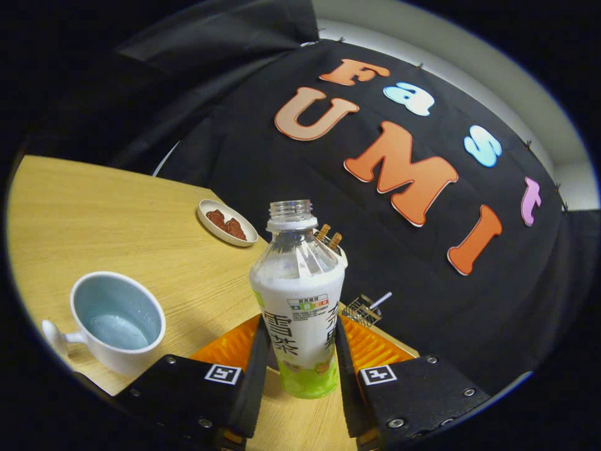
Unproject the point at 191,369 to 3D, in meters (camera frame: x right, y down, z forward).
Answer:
(-0.049, 0.073, 0.059)

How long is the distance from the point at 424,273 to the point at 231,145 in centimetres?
88.4

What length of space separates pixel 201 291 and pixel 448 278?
2.373ft

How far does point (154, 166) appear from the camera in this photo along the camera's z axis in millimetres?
719

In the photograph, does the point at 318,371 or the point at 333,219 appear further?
the point at 333,219

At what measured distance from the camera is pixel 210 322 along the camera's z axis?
0.778 ft

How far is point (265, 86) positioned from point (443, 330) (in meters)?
1.385

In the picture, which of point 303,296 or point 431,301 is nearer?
point 303,296

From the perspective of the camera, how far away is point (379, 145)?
60.5 cm

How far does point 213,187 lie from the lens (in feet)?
2.423

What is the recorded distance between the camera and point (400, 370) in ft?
0.192

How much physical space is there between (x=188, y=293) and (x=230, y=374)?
0.792ft

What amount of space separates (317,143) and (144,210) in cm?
57.2

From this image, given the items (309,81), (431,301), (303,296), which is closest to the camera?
(303,296)

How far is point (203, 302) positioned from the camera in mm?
261

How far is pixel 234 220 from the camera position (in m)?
0.575

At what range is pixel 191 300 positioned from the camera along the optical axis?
24.9 cm

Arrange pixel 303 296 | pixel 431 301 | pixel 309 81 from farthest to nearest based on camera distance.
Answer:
pixel 309 81 > pixel 431 301 > pixel 303 296

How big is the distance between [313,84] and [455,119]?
2.080 ft

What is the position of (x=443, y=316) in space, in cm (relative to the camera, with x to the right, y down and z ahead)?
(52.6, 37.5, 54.6)

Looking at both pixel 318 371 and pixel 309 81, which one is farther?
pixel 309 81

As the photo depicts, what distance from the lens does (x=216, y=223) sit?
496 millimetres

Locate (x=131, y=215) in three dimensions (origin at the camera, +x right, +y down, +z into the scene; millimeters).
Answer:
(-310, -25, 282)
